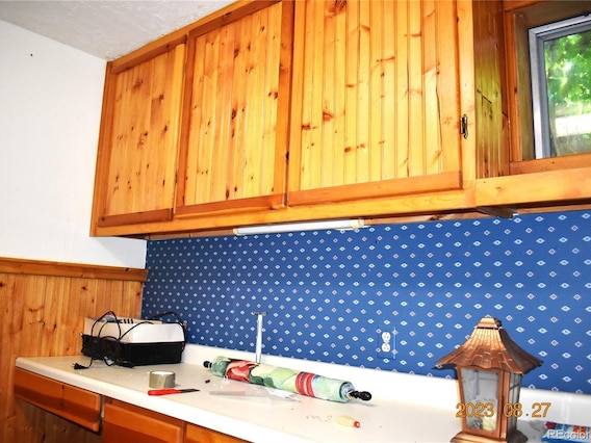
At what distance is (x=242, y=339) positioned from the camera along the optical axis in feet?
7.48

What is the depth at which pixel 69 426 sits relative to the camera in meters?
2.46

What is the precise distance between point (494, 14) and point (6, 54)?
2.16 meters

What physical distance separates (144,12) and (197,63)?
1.07 ft

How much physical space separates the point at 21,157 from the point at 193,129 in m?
0.89

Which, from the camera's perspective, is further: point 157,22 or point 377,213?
point 157,22

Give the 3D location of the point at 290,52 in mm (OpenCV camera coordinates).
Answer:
(-18, -639, 1884)

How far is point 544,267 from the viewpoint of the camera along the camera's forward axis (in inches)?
60.7

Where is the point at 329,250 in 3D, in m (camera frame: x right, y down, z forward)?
(0.14, 0.12, 2.05)

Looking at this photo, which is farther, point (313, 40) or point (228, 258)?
point (228, 258)

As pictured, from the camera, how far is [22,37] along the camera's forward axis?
241 cm

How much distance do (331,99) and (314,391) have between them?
3.29 ft

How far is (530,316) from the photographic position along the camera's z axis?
155cm

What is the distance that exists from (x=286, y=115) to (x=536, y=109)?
0.85 metres

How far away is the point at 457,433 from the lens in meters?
1.34

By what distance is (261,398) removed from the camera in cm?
167

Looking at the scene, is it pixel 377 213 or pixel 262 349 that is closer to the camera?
pixel 377 213

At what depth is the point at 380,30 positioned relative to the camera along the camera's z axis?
162 centimetres

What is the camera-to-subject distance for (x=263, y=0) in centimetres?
200

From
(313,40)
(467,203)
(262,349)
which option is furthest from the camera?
(262,349)

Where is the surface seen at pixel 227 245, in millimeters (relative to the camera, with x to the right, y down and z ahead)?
(-334, 120, 2433)

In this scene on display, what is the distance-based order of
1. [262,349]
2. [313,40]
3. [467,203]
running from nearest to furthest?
[467,203] → [313,40] → [262,349]

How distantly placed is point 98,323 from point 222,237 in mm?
725
